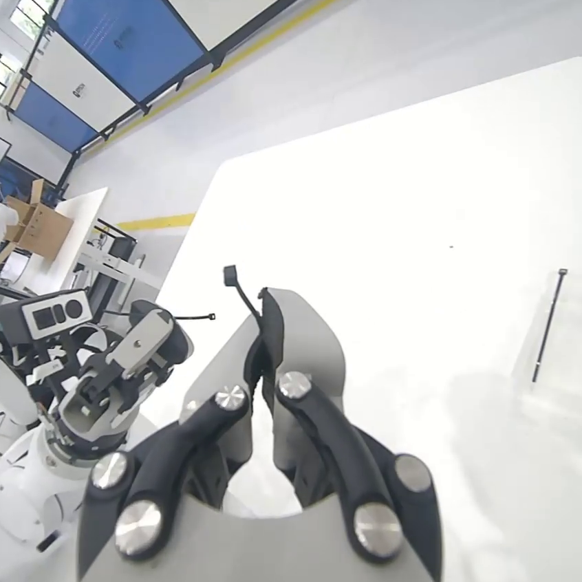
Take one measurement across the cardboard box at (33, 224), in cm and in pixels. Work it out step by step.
Real span ≈ 25.7 cm
Edge pixels: (10, 242), (54, 210)
Apparent span = sqrt((54 - 10)^2 + (242 - 210)^2) = 54 px
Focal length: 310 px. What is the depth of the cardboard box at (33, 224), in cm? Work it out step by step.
Distance = focal length * real span / apparent span = 310 * 25.7 / 54 = 147.5 cm
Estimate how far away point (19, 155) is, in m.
4.190
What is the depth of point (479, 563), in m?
0.241
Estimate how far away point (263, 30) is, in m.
2.243
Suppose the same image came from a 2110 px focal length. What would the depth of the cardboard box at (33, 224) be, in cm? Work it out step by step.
Distance = focal length * real span / apparent span = 2110 * 25.7 / 54 = 1004.2 cm
